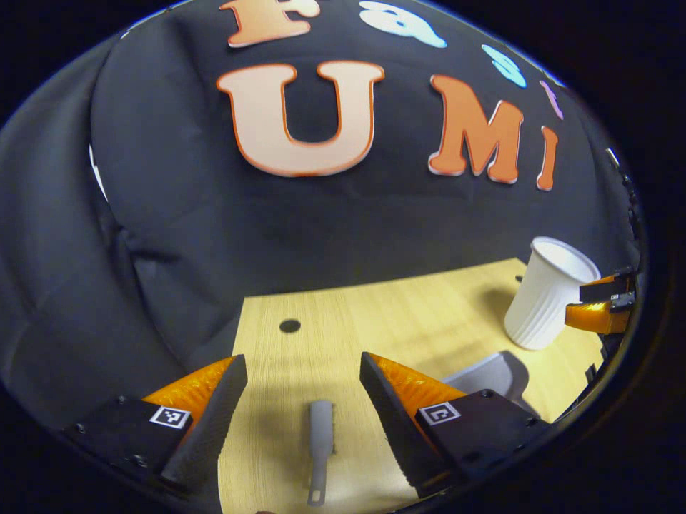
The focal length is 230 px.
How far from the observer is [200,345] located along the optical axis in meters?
0.352

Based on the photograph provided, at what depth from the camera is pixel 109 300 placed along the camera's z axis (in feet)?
0.634

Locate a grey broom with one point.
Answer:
(319, 437)

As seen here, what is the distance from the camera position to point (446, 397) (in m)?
0.073

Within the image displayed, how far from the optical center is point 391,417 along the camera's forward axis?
7.2 cm

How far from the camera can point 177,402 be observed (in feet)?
0.181
